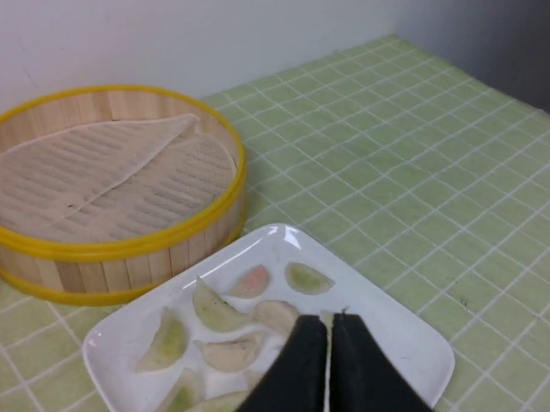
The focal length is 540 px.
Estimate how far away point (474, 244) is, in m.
0.590
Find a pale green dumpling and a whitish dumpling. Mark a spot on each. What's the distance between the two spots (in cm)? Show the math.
Pale green dumpling: pixel (167, 346), depth ≈ 42.7 cm
Whitish dumpling: pixel (220, 317), depth ≈ 45.7 cm
Gap across the image ≈ 4.1 cm
Depth gap = 45.7 - 42.7 = 3.0 cm
Distance = sqrt(gap across the image^2 + depth gap^2) = sqrt(4.1^2 + 3.0^2) = 5.1 cm
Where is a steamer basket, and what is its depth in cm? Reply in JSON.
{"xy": [101, 271], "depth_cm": 45.1}
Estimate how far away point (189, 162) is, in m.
0.597
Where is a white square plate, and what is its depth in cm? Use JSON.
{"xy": [415, 348], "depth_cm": 46.9}
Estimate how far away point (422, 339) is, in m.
0.469
